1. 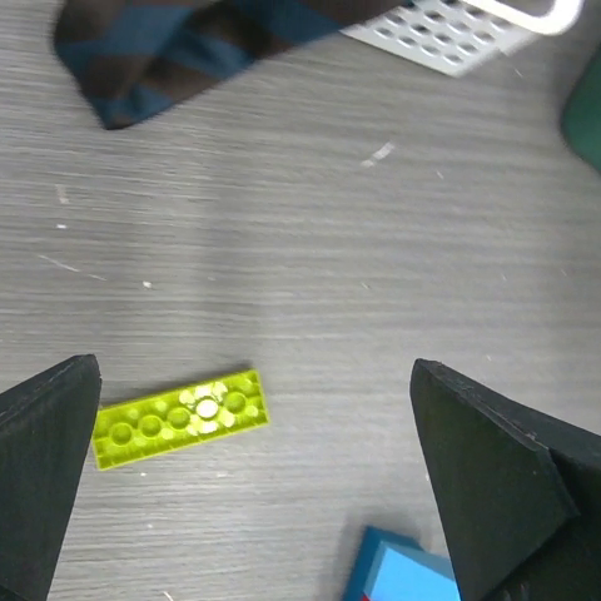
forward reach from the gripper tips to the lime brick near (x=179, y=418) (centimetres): 6.3
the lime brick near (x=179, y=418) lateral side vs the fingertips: left
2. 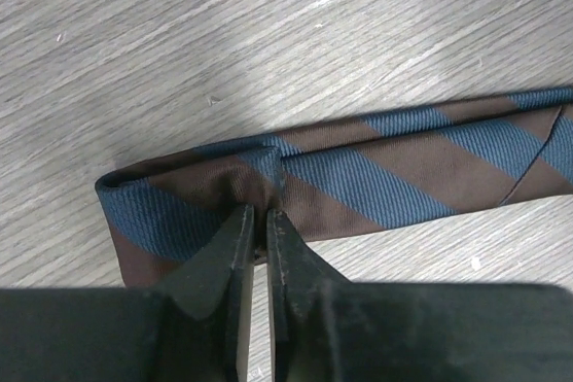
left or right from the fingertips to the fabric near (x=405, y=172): right
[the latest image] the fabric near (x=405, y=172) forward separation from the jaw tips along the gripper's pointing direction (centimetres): 1.8
